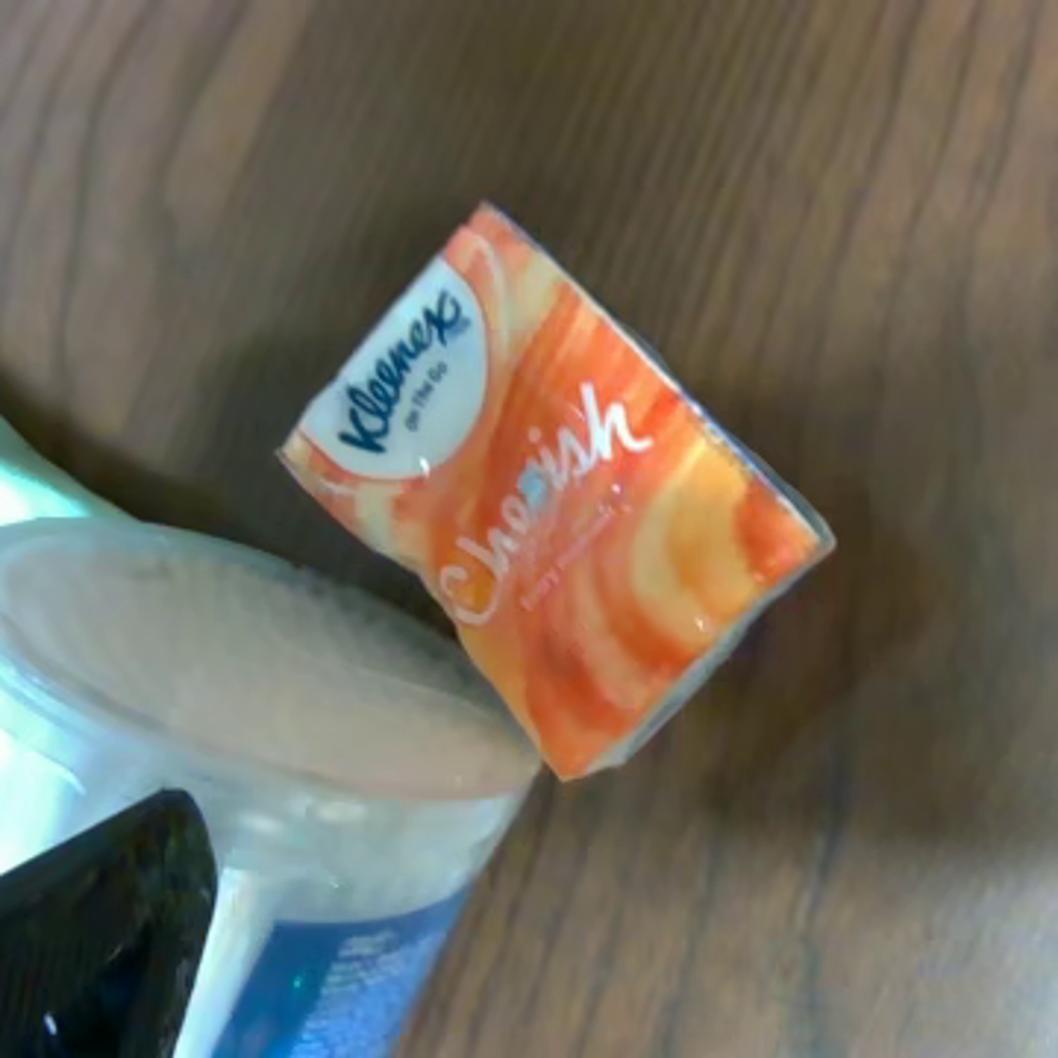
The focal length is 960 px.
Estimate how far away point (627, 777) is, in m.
0.160
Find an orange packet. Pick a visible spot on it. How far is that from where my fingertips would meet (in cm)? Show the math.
Where the fingertips would meet: pixel (671, 875), depth ~ 9.5 cm
Orange packet: pixel (509, 451), depth ~ 13.9 cm
Ahead = object depth - fingertip depth = 13.9 - 9.5 = 4.4 cm
Right of the fingertips ~ -2.4 cm
Down from the fingertips ~ -4.6 cm
Distance = sqrt(ahead**2 + right**2 + down**2) = sqrt(4.4**2 + (-2.4)**2 + (-4.6)**2) = 6.8 cm
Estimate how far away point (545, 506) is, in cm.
13.7
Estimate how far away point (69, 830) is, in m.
0.100
